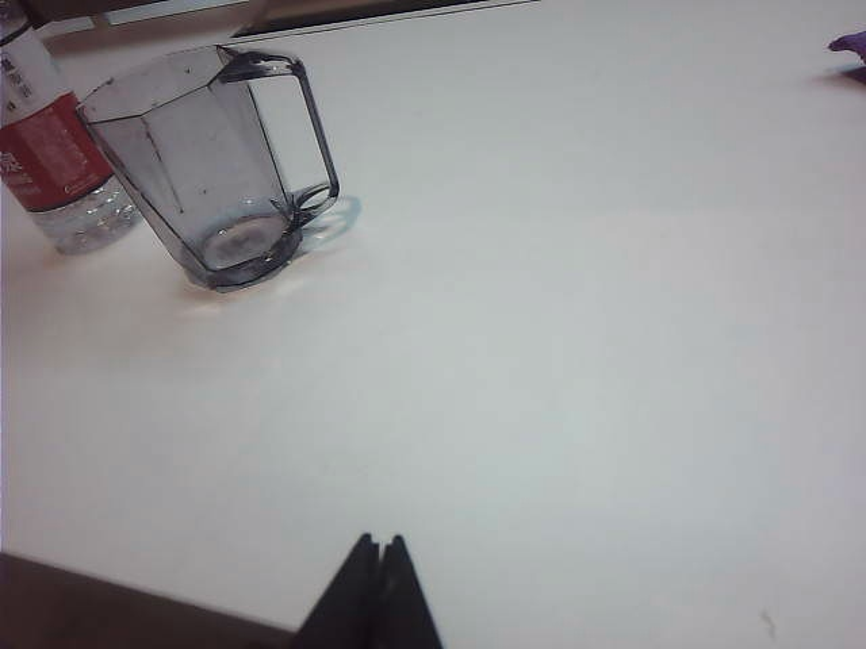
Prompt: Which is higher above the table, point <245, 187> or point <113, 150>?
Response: point <113, 150>

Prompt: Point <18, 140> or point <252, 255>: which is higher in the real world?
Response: point <18, 140>

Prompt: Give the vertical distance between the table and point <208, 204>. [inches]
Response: 2.1 in

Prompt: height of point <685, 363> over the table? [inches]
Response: 0.0 in

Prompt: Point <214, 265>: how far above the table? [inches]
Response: 0.7 in

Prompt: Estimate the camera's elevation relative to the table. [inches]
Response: 7.4 in

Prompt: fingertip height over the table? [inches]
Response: 3.9 in

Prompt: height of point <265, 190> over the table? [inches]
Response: 1.7 in

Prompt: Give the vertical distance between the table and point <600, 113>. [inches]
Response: 0.0 in

